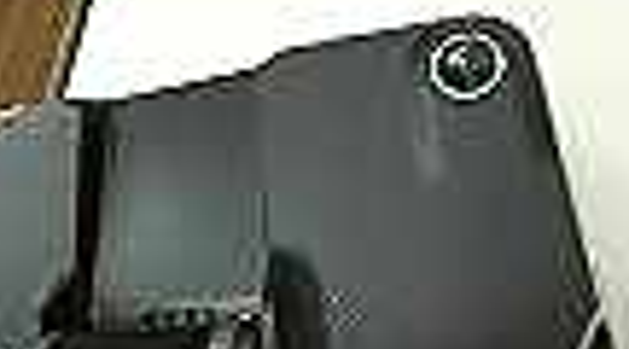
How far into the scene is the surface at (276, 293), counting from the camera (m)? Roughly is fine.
0.43 m
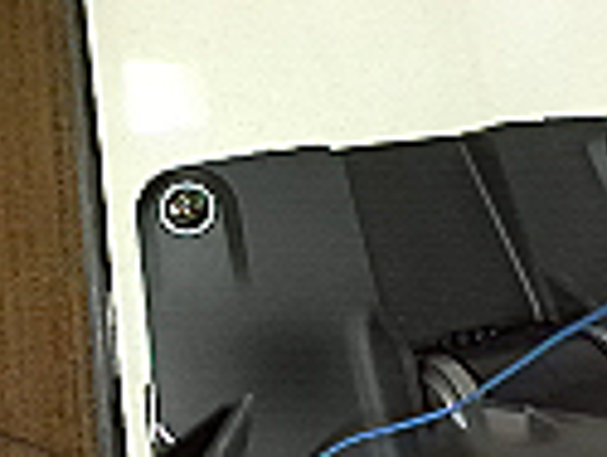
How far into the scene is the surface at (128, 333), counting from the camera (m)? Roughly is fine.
0.67 m
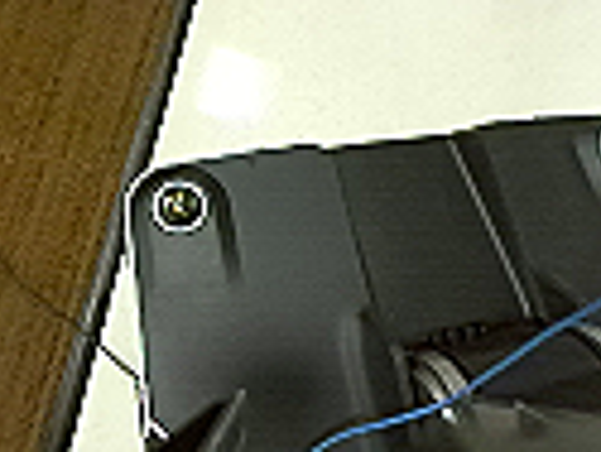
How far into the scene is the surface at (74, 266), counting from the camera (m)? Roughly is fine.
0.66 m
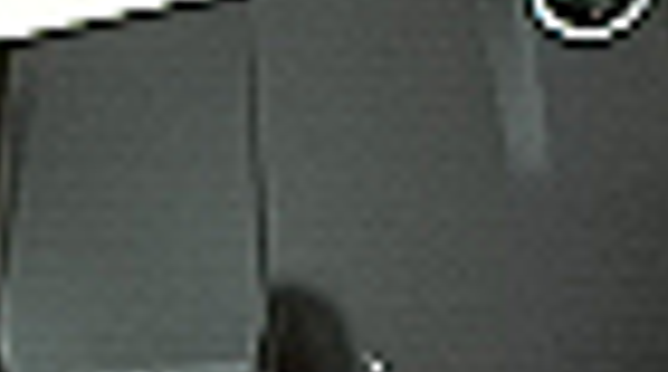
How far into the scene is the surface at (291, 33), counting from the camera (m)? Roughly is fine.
0.46 m
